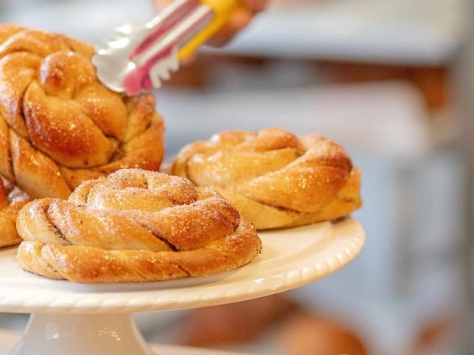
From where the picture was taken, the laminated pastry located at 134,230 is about 0.888 m away.
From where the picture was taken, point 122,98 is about 1.009 m away.
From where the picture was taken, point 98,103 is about 0.987 m away.
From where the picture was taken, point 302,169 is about 0.985 m away.
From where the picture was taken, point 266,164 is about 1.002 m away.
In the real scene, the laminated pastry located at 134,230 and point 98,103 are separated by 0.120 m, point to point.
